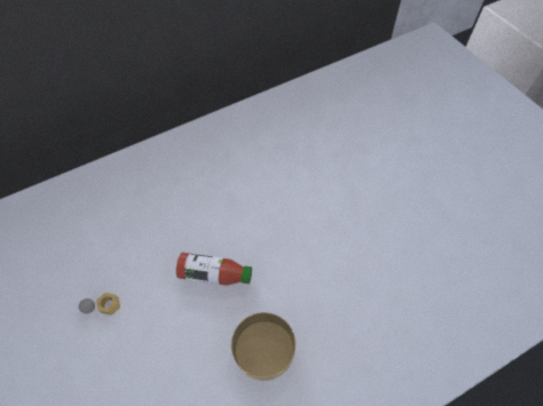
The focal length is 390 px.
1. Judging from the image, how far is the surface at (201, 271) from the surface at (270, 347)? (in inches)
Approximately 6.6 in.
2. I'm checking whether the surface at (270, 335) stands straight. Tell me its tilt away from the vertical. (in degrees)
Approximately 90 deg.
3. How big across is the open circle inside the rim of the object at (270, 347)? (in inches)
Approximately 3.8 in.
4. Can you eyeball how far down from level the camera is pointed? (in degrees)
Approximately 56 deg.
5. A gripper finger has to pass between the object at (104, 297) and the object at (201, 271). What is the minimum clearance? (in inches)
Approximately 4.2 in.
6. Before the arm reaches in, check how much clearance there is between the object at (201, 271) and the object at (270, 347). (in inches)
Approximately 2.4 in.
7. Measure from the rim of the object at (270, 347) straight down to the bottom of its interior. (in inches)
Approximately 1.6 in.
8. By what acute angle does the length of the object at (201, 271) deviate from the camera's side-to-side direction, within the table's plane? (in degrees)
Approximately 10 deg.
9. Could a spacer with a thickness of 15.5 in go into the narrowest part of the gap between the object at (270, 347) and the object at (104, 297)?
No.
